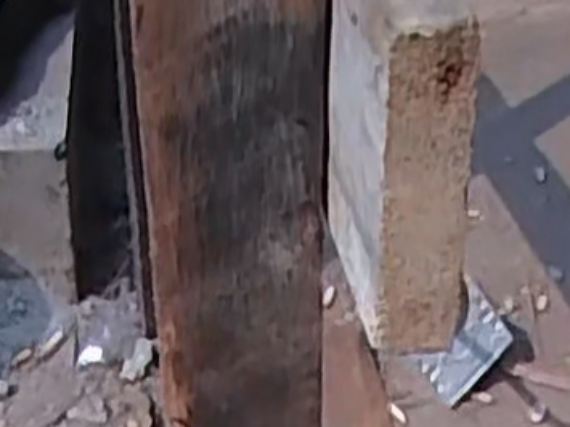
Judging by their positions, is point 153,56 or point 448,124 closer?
point 448,124

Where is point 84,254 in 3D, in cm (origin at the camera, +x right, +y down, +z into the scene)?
(-21.2, 4.3, 116.0)

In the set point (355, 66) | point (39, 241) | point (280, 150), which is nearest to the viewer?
point (355, 66)

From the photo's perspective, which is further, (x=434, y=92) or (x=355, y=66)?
(x=355, y=66)

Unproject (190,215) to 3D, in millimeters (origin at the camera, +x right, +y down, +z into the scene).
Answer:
(-31, 1, 357)

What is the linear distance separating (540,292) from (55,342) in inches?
19.31

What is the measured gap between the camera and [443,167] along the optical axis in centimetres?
27.8

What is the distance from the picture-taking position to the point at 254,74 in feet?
1.074

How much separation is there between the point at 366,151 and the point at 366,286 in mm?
41

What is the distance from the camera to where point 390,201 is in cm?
28.0

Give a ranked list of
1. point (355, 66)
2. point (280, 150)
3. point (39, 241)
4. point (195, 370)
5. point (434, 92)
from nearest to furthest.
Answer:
point (434, 92) → point (355, 66) → point (280, 150) → point (195, 370) → point (39, 241)

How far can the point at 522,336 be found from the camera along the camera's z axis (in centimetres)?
110.0

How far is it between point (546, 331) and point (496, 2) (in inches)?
30.98

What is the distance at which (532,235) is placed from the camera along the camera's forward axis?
122.5 cm

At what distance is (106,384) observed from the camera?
1.006 m

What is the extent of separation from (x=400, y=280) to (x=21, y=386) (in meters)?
0.752

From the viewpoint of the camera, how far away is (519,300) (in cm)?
115.0

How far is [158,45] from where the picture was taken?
320 mm

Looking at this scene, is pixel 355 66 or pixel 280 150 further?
pixel 280 150

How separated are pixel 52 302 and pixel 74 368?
3.09 inches

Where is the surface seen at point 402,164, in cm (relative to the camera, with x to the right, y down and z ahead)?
(2.9, -1.2, 27.5)

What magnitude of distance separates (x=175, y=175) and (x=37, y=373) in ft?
2.296

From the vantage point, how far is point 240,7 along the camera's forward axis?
12.46 inches
